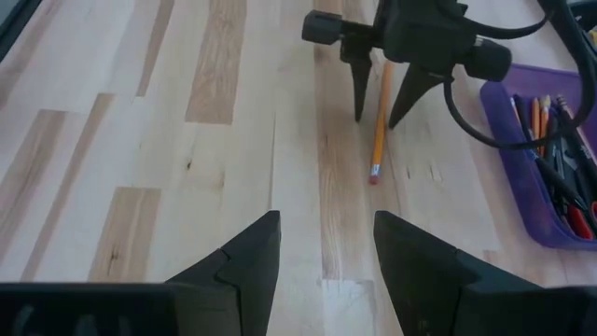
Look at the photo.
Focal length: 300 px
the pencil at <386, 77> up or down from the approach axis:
Up.
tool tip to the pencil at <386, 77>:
309 millimeters.
